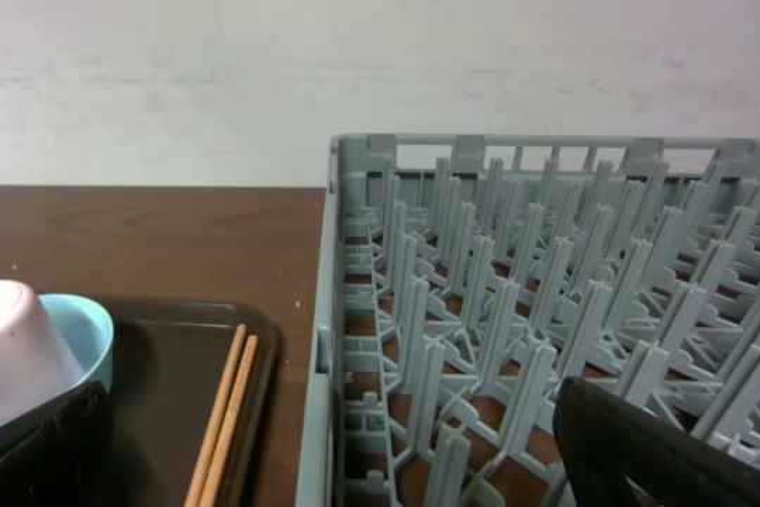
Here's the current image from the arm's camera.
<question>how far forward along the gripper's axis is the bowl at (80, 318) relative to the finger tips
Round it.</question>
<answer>The gripper's remaining advance to be level with the bowl at (80, 318) is 19 cm.</answer>
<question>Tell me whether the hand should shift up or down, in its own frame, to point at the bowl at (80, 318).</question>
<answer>To aim directly at the bowl at (80, 318), the end effector must shift, in its own frame, down.</answer>
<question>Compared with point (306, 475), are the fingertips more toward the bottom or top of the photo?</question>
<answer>The fingertips are closer to the top edge than point (306, 475).</answer>
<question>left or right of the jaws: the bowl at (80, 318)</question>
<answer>The bowl at (80, 318) lies to the gripper's left.</answer>
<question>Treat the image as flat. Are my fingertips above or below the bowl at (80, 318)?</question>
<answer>The fingertips appear below the bowl at (80, 318) in the image.</answer>
